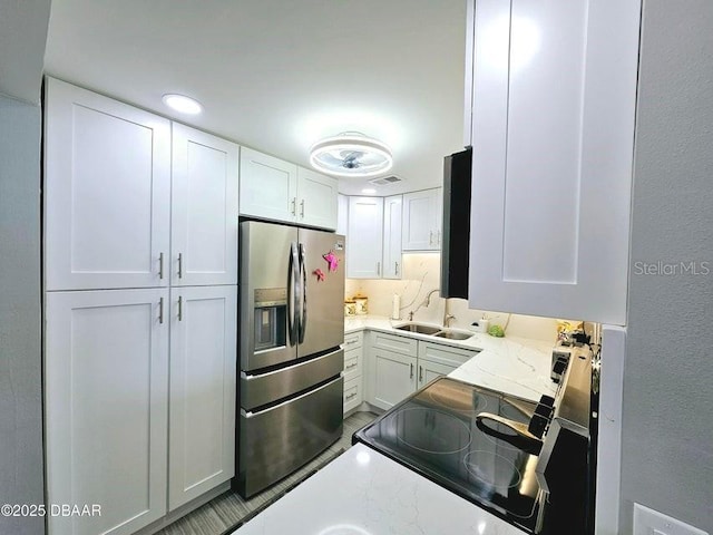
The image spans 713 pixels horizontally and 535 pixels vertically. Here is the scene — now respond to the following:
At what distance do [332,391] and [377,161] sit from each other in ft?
6.03

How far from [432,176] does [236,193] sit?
162 cm

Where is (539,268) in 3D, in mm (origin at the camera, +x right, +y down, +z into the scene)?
(347, 1, 538)

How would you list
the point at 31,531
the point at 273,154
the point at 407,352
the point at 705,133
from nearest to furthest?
the point at 705,133 < the point at 31,531 < the point at 273,154 < the point at 407,352

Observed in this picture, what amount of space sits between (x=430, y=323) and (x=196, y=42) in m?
2.91

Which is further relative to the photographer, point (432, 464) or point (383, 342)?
point (383, 342)

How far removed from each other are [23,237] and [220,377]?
123cm

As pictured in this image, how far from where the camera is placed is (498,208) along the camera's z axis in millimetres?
583

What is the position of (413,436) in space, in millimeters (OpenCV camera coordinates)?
(206, 606, 1020)

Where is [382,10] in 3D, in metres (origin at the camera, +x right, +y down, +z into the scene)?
(0.08, -0.79, 0.87)

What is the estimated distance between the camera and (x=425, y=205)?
2865 millimetres

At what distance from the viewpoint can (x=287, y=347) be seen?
2.01 m

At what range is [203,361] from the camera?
5.56 feet

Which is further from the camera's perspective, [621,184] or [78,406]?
[78,406]

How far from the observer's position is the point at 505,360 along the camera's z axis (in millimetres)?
1937

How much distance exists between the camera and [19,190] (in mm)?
816

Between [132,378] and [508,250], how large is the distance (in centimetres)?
177

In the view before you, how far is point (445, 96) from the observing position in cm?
130

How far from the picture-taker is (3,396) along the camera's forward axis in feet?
2.59

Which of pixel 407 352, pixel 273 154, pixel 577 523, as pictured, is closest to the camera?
pixel 577 523

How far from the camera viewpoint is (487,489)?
2.50 feet

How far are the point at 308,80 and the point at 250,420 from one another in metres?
1.92

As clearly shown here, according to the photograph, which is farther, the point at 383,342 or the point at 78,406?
the point at 383,342
